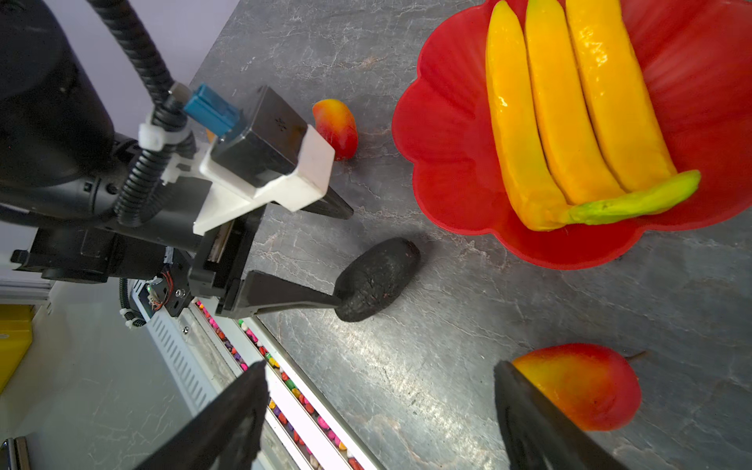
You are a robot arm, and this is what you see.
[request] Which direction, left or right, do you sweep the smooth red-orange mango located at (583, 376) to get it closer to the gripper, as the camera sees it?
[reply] left
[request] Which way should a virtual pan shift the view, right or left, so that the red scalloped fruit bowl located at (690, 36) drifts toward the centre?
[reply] right
